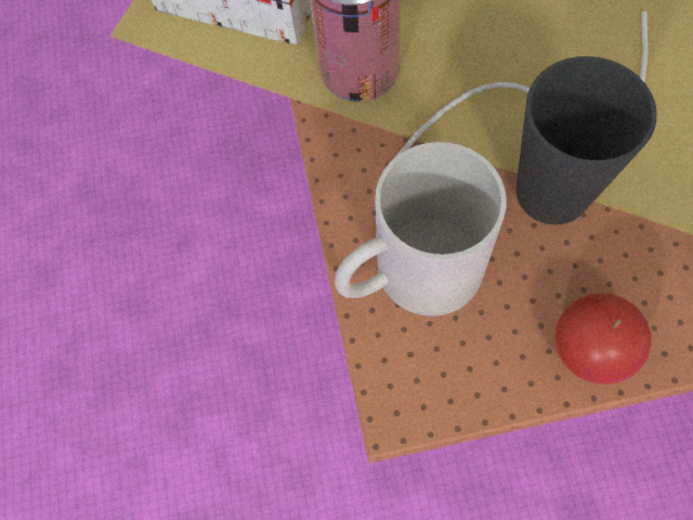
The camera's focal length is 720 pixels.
### I'm checking: the cup seen at x=582, y=127 further than 900 mm from the camera? (Y/N)
N

### Estimate how far from the lens point x=671, y=246 is. I need it in millimeters.
533 mm

### How far off is the mug seen at x=431, y=219 from the cup seen at x=582, y=127 in millimeters?
126 mm

